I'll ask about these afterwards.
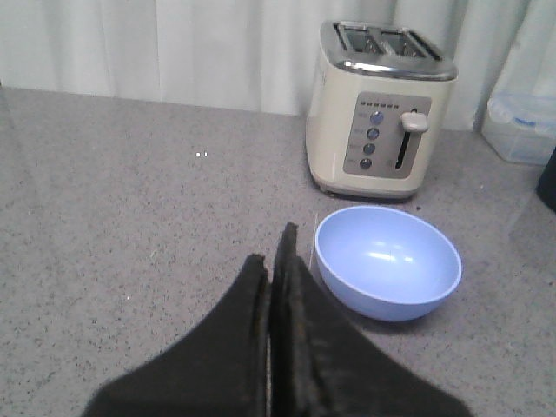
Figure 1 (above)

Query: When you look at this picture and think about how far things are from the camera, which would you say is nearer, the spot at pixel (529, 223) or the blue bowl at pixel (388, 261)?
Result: blue bowl at pixel (388, 261)
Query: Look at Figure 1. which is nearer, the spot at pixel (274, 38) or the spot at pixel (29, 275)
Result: spot at pixel (29, 275)
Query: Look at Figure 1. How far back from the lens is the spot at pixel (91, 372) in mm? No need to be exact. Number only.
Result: 334
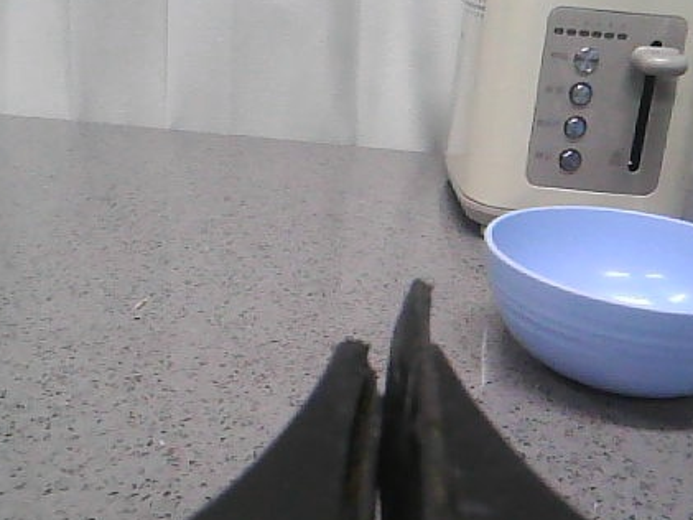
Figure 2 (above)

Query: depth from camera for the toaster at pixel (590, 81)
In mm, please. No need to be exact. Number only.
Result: 473
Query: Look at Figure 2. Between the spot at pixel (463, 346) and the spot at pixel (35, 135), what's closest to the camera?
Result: spot at pixel (463, 346)
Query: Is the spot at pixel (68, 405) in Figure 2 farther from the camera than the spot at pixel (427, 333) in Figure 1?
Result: nope
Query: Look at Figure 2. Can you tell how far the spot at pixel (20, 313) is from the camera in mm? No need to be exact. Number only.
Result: 391
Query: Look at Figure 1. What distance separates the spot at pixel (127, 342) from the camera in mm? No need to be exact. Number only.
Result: 358
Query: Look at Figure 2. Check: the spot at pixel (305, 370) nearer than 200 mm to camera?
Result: nope
